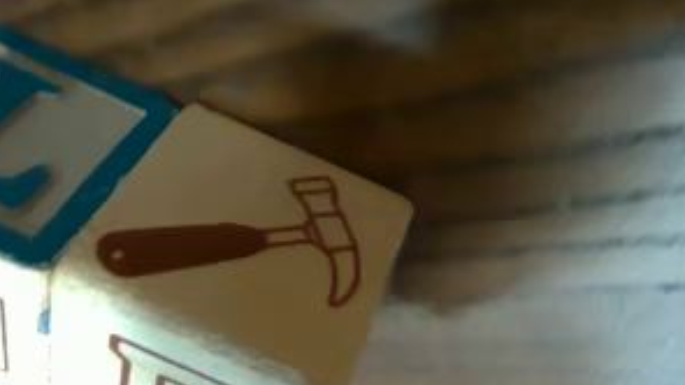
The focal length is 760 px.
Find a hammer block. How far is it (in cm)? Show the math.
Position in the image: (219, 284)
Endpoints: (78, 237), (356, 360)
Size in pixels = sqrt((356 - 78)**2 + (360 - 237)**2) = 304 px
Actual size ~ 3.1 cm
Depth = focal length * actual size / size in pixels = 760 * 3.1 / 304 = 7.8 cm
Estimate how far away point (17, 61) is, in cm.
9.2
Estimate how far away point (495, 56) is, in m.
0.077
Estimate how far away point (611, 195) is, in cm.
8.4
